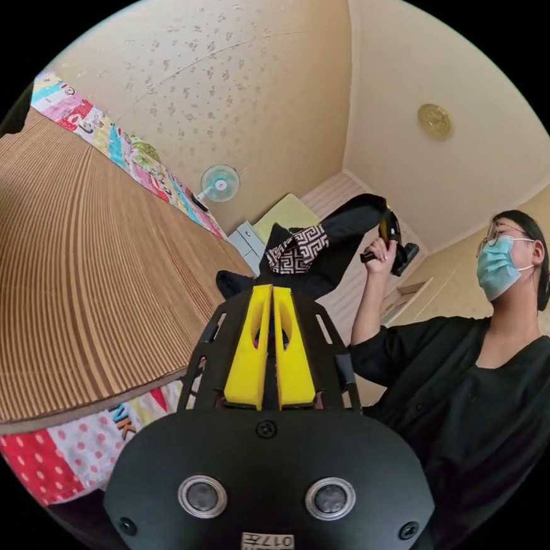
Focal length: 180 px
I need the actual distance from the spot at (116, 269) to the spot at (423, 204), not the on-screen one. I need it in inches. Around 128 in
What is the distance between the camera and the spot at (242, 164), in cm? Around 172 cm
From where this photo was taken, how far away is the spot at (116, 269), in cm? Around 24 cm
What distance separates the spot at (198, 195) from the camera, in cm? Around 153 cm
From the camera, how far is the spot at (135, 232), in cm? Around 38 cm
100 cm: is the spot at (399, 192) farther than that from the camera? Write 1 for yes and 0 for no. 1
